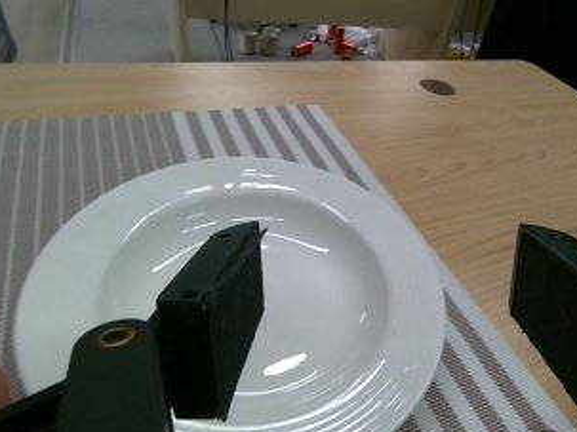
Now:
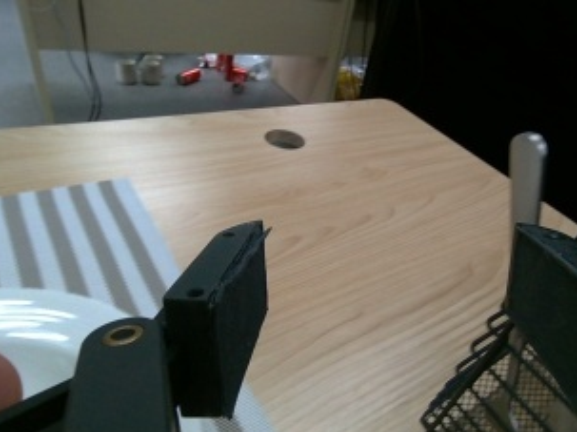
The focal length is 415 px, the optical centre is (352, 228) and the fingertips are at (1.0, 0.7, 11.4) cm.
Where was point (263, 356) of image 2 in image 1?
[450, 244]
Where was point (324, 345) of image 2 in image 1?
[499, 244]
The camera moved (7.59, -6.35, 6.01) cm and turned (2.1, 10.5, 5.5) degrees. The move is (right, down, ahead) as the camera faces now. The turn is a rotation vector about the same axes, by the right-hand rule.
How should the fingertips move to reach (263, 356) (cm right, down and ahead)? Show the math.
In image 1: (450, 244)
Lens distortion: small
Without the rotation = (450, 244) rotated by (-2.1, -10.5, -5.5) degrees = (374, 253)
Disparity in x = 374 - 263 = 111 px
Pixels from centre = 374 - 352 = 22 px
Depth = (focal length * move right - pixels from centre * move ahead) / disparity = (415 * 7.59 - 22 * 6.01) / 111 = (3149.85 - 132.22) / 111 = 3017.63 / 111 = 27.2 cm
Right of the camera = (x - centre x) * depth / focal length = (263 - 352) * 27.2 / 415 = -5.8 cm
Down from the camera = (y - centre y) * depth / focal length = (356 - 228) * 27.2 / 415 = 8.4 cm
Offset = (right, down, depth) - fingertips = (-5.8, 8.4, 27.2) - (1.0, 0.7, 11.4) = (-6.8, 7.7, 15.8) cm
Between the fingers? no
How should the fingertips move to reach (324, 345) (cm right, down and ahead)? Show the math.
In image 1: (499, 244)
Lens distortion: small
Without the rotation = (499, 244) rotated by (-2.1, -10.5, -5.5) degrees = (420, 248)
Disparity in y = 248 - 345 = -97 px
Pixels from centre = 248 - 228 = 20 px
Depth = (focal length * move down - pixels from centre * move ahead) / disparity = (415 * (-6.35) - 20 * 6.01) / (-97) = (-2635.25 - 120.2) / (-97) = -2755.45 / (-97) = 28.4 cm
Right of the camera = (x - centre x) * depth / focal length = (324 - 352) * 28.4 / 415 = -1.9 cm
Down from the camera = (y - centre y) * depth / focal length = (345 - 228) * 28.4 / 415 = 8.0 cm
Offset = (right, down, depth) - fingertips = (-1.9, 8.0, 28.4) - (1.0, 0.7, 11.4) = (-2.9, 7.3, 17.0) cm
Between the fingers? no
